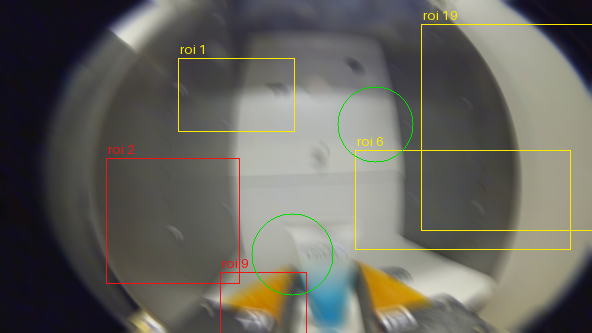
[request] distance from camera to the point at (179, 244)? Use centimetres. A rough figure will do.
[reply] 16 cm.
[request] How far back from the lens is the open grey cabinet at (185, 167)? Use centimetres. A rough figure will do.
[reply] 20 cm.
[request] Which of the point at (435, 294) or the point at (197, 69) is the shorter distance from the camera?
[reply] The point at (435, 294).
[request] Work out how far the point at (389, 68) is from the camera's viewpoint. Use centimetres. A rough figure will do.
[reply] 40 cm.
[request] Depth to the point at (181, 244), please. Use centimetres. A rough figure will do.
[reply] 16 cm.
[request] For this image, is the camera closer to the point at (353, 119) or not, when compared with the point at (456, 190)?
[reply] No.
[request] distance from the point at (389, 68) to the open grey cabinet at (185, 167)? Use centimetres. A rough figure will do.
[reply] 52 cm.
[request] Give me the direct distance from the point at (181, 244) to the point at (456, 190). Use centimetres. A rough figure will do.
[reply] 38 cm.
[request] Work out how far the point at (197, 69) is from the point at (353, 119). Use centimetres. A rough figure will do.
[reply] 34 cm.
